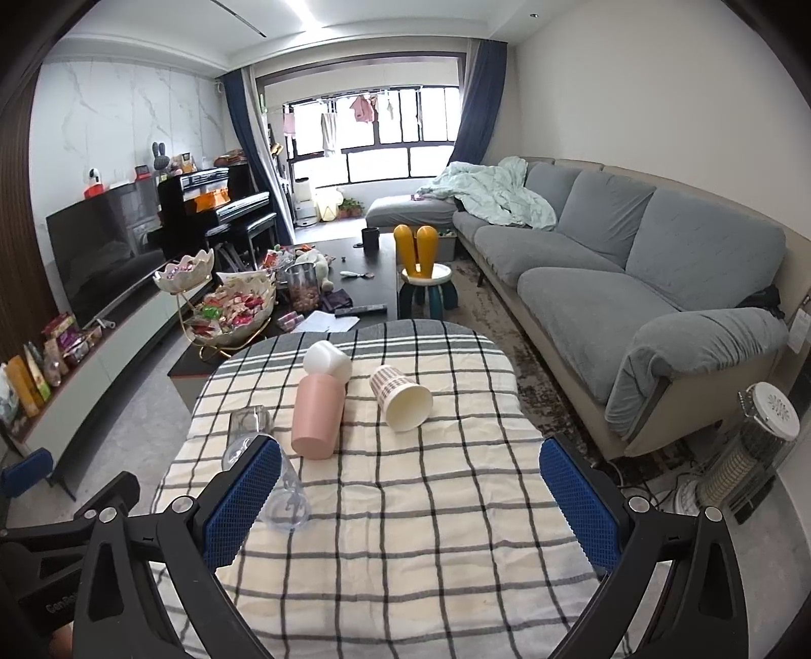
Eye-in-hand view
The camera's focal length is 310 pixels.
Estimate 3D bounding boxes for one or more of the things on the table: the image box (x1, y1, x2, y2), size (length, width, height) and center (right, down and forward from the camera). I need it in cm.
- pink tumbler: [291, 374, 346, 460]; [10.0, 6.2, 6.6]; [-11.6, 12.5, 40.6] cm
- paper cup: [370, 364, 433, 432]; [9.6, 6.6, 6.7]; [-1.8, 9.8, 43.6] cm

